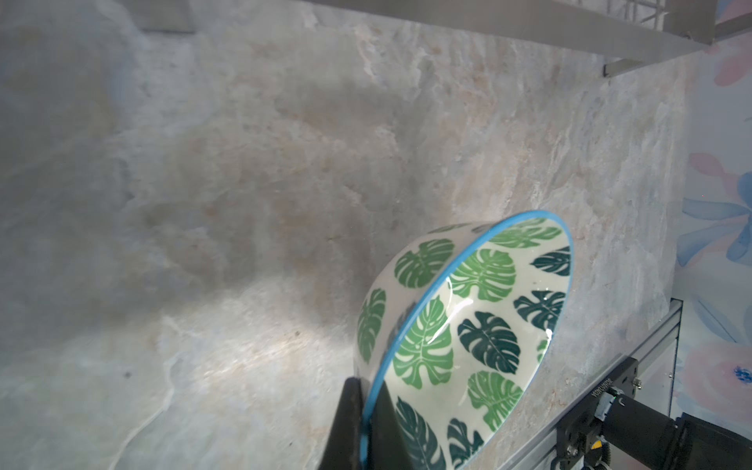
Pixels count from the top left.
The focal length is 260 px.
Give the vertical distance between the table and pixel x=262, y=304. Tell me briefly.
Measured up from the table, pixel x=262, y=304 is at 0.0 cm.

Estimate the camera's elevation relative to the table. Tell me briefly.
The lens's height over the table is 14.9 cm.

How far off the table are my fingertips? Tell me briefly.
To bring its tips level with the table, the hand must descend 7.3 cm.

